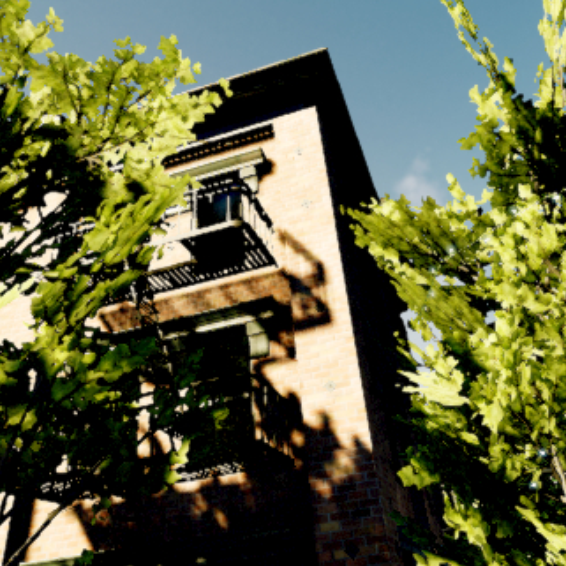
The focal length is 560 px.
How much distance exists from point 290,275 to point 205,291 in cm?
156

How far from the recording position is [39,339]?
3.66m

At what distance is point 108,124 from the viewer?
5.18 metres

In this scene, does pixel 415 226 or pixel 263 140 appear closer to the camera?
pixel 415 226

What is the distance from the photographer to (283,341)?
8.54 meters

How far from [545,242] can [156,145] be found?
13.2 ft

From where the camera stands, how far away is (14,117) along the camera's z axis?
15.9ft

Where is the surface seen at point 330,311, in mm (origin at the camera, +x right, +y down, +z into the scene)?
(684, 348, 8200)

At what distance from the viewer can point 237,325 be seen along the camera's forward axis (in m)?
8.71

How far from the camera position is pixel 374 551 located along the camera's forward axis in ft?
22.3

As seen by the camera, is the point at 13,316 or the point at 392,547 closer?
the point at 392,547

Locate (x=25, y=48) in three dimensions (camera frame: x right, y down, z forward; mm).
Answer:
(-2202, -2016, 4616)

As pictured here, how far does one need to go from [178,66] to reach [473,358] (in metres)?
3.82

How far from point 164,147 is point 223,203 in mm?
4760

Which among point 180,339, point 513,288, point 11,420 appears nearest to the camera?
point 11,420

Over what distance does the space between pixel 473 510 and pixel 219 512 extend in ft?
13.5

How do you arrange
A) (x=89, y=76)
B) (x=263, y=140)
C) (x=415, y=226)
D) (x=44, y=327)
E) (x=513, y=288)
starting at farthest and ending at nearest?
(x=263, y=140)
(x=415, y=226)
(x=513, y=288)
(x=89, y=76)
(x=44, y=327)

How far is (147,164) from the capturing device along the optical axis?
217 inches

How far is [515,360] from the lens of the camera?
15.3 ft

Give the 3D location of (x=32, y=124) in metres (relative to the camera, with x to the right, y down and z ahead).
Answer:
(-2.35, -1.51, 5.18)

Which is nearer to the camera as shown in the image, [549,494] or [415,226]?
[549,494]

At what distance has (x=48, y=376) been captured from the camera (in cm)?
400

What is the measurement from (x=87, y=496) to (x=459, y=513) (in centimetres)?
560
